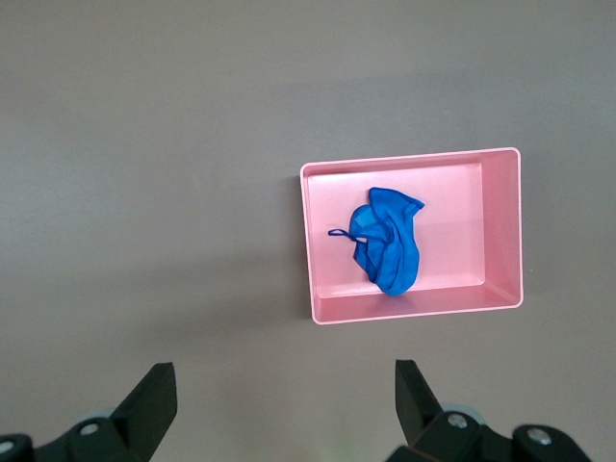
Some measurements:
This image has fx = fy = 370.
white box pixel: White box not visible.
